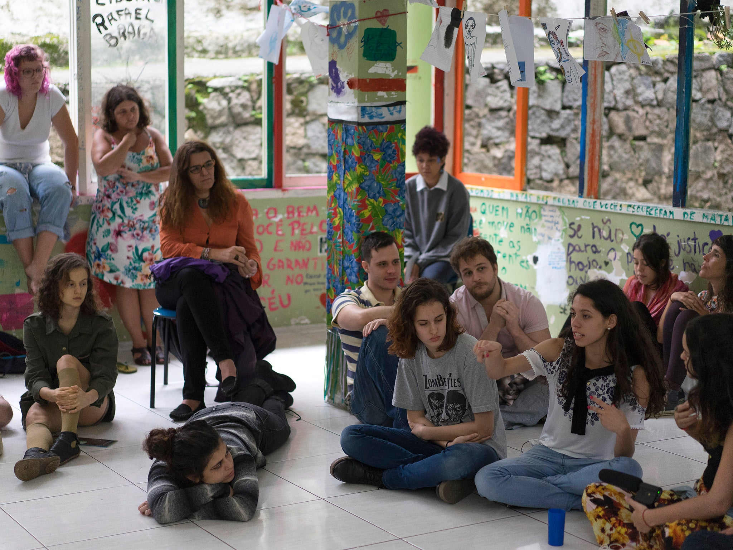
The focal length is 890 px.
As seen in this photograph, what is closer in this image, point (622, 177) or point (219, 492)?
point (219, 492)

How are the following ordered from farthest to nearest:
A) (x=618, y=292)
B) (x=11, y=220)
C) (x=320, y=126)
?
1. (x=320, y=126)
2. (x=11, y=220)
3. (x=618, y=292)

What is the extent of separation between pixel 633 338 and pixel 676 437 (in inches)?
46.2

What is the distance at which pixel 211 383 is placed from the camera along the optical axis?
15.3 ft

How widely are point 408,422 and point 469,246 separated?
88 centimetres

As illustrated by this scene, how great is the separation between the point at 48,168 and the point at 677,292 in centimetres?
340

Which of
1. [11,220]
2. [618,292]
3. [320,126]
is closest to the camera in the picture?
[618,292]

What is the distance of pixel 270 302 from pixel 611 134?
7.95 ft

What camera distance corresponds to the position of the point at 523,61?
155 inches

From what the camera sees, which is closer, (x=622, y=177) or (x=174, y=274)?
(x=174, y=274)

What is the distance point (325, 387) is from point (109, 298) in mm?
1606

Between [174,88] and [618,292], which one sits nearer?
[618,292]

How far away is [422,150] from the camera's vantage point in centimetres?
527

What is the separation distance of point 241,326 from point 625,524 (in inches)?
82.3

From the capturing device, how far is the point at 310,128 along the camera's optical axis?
6.12 metres

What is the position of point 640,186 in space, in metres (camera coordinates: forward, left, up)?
(5.15, -1.60, 0.51)

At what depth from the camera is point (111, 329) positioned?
383 centimetres

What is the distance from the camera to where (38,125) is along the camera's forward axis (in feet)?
16.1

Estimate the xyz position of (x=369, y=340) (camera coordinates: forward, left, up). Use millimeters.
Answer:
(3609, -12, -266)

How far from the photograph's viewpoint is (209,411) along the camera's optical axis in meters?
3.46

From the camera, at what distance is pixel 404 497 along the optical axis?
3.15 m

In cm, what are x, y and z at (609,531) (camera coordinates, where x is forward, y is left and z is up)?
(269, -74, -78)

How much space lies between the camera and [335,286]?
4219mm
